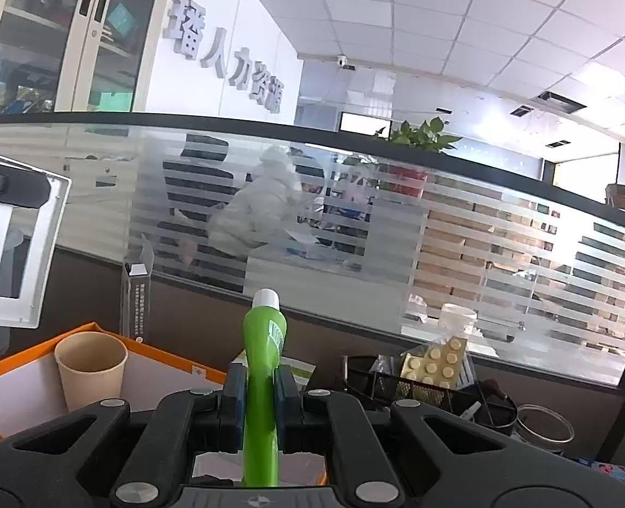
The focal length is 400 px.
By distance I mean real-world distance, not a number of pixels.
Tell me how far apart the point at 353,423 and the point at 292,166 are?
0.41 meters

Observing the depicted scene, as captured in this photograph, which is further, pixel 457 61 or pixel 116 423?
pixel 457 61

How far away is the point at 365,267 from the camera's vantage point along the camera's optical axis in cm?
47.0

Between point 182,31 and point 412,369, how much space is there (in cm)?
236.6

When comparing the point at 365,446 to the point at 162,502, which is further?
the point at 365,446

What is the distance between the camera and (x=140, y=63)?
1308 mm

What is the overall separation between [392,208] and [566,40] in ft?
10.76

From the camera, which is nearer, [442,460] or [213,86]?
[442,460]

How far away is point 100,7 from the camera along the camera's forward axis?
3.254 feet

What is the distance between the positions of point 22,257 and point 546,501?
0.23 metres

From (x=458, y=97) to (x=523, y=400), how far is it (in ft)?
16.26

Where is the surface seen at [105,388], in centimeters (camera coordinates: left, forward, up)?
(19.0, 32.8, -12.4)

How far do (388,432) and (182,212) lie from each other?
0.47 m

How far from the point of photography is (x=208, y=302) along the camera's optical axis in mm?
507

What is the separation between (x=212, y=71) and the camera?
104.86 inches

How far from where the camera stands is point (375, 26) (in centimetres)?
340.0

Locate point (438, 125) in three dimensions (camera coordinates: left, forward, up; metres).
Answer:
(-0.449, 1.333, 0.448)

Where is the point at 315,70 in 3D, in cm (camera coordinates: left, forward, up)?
(-9.0, 477.2, 229.9)

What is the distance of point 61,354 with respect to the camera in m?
0.33

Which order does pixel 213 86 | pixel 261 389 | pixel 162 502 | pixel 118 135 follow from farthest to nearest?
pixel 213 86
pixel 118 135
pixel 261 389
pixel 162 502

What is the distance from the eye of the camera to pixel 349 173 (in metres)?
0.46

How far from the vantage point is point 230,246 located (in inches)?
19.69

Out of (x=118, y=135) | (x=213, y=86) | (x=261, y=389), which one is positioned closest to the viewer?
(x=261, y=389)
